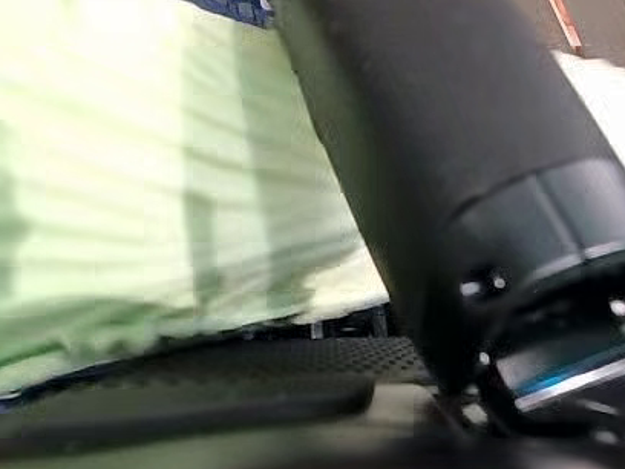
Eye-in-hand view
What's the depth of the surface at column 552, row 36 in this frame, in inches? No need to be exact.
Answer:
16
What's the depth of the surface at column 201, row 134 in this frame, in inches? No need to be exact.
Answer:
4
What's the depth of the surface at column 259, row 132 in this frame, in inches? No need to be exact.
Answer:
4
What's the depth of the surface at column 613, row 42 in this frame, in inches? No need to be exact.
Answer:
14
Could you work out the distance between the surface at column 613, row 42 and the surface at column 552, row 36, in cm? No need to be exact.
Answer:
5
